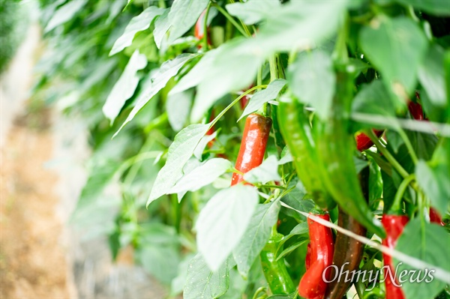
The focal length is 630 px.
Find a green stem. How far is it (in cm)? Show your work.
Location: (233, 103)
Edge pixels: (209, 124), (265, 85)
Span in pixels = √((265 - 209)² + (124 - 85)²) = 68 px
True span ≈ 5.8 cm
Depth = focal length · true span / span in pixels = 630 · 5.8 / 68 = 53.7 cm
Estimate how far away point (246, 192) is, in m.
0.439
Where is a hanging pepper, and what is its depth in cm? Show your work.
Location: (343, 156)
Edge pixels: (340, 67), (359, 222)
Span in pixels = √((359 - 340)² + (222 - 67)²) = 156 px
True span ≈ 10.6 cm
Depth = focal length · true span / span in pixels = 630 · 10.6 / 156 = 42.8 cm
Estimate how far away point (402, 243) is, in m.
0.427
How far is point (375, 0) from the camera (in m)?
0.389
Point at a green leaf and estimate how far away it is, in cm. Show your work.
Location: (224, 222)
Edge pixels: (205, 260), (244, 185)
Span in pixels = √((244 - 205)² + (260 - 185)²) = 85 px
True span ≈ 5.7 cm
Depth = focal length · true span / span in pixels = 630 · 5.7 / 85 = 42.2 cm
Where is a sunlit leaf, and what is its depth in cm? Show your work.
Location: (157, 83)
Edge pixels: (114, 135), (185, 53)
Span in pixels = √((185 - 114)² + (135 - 53)²) = 108 px
True span ≈ 9.8 cm
Depth = focal length · true span / span in pixels = 630 · 9.8 / 108 = 57.2 cm
